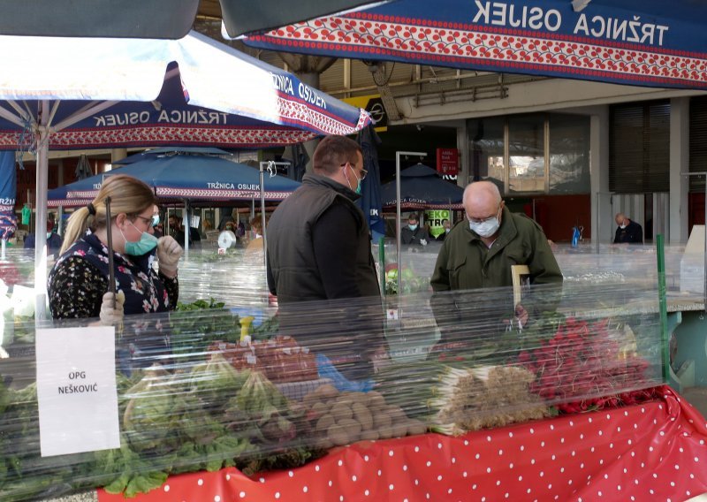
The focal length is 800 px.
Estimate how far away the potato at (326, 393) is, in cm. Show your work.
Edges: (314, 396), (337, 389)
Physical size ≈ 7.9 cm
Apparent size = √((337 − 314)² + (396 − 389)²) = 24 px
Depth = focal length × physical size / apparent size = 800 × 7.9 / 24 = 263.3 cm
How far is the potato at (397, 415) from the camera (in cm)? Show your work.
Edges: (390, 406), (403, 421)
Physical size ≈ 7.0 cm
Apparent size = √((403 − 390)² + (421 − 406)²) = 20 px
Depth = focal length × physical size / apparent size = 800 × 7.0 / 20 = 280.0 cm
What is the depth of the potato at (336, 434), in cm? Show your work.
Edges: (327, 434), (348, 434)
Physical size ≈ 7.1 cm
Apparent size = 348 − 327 = 21 px
Depth = focal length × physical size / apparent size = 800 × 7.1 / 21 = 270.5 cm
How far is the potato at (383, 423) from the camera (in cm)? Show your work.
Edges: (382, 411), (382, 434)
Physical size ≈ 7.8 cm
Apparent size = 434 − 411 = 23 px
Depth = focal length × physical size / apparent size = 800 × 7.8 / 23 = 271.3 cm
